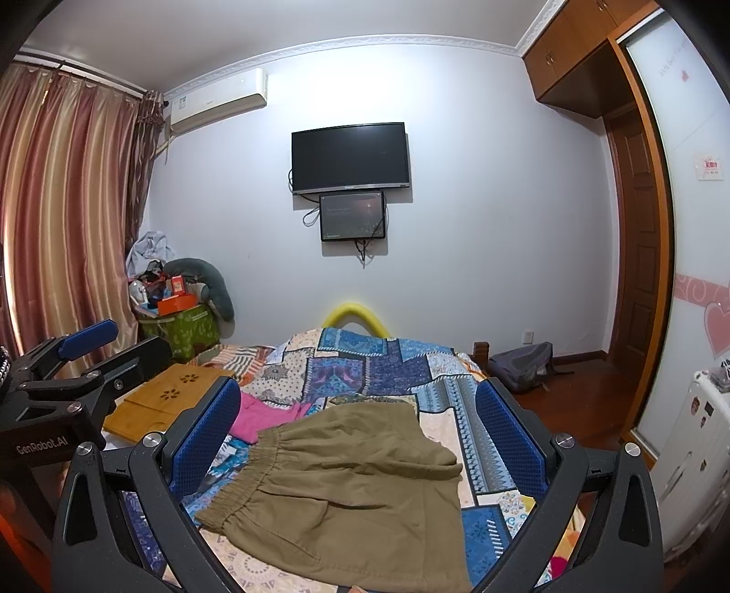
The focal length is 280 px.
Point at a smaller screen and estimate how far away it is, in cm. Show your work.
Location: (352, 216)
Endpoints: (318, 218), (386, 215)
Size in the image = sqrt((386 - 318)^2 + (218 - 215)^2) = 68 px
True size: about 40.9 cm
Distance from the camera = focal length * true size / size in the image = 280 * 40.9 / 68 = 168.4 cm
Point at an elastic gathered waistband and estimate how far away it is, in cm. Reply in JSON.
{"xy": [237, 483], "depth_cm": 34.1}
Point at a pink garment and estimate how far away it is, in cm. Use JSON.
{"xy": [264, 418], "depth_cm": 69.0}
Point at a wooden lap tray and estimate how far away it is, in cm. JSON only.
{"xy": [168, 397], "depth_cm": 77.5}
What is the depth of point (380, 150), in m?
1.526
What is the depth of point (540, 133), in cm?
142.4
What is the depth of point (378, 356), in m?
0.988
